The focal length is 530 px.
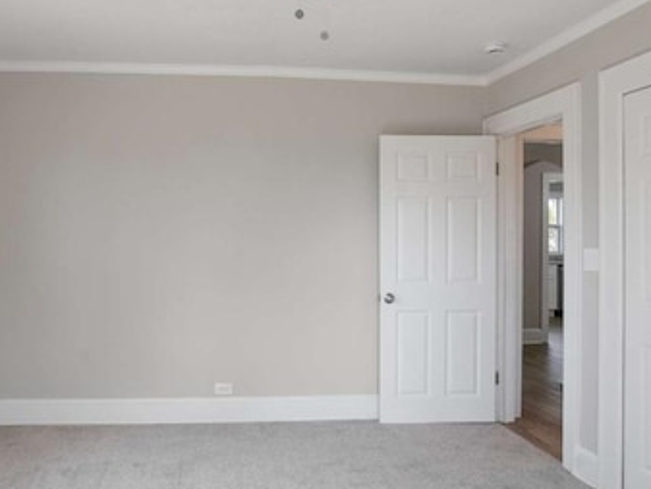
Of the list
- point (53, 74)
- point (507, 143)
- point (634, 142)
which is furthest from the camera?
point (507, 143)

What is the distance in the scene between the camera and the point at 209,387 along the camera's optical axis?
12.5 ft

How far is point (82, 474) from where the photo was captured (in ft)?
9.29

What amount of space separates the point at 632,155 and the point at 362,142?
5.69ft

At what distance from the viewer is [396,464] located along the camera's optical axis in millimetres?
3279

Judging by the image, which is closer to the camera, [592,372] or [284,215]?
[592,372]

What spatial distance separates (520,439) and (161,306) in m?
2.62

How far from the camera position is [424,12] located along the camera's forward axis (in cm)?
300

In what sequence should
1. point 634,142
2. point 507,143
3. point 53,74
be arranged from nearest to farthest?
1. point 634,142
2. point 53,74
3. point 507,143

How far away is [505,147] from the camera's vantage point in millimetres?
4204

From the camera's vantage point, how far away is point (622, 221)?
9.89ft

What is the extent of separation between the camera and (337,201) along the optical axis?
4.04 meters

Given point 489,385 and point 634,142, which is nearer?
point 634,142

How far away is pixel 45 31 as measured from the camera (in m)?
2.95

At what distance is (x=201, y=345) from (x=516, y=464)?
2.14 metres

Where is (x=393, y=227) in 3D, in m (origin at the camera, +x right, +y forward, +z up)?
(0.46, 3.98, 0.13)

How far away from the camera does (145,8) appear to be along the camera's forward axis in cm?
273

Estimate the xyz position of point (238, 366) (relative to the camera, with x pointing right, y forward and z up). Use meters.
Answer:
(-0.66, 3.86, -0.89)

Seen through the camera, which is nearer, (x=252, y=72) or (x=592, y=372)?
(x=592, y=372)

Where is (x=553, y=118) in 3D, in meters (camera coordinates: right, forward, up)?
(1.40, 3.59, 0.79)

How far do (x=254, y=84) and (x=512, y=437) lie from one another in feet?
10.0

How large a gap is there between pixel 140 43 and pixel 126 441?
102 inches

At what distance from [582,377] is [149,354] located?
2.74m
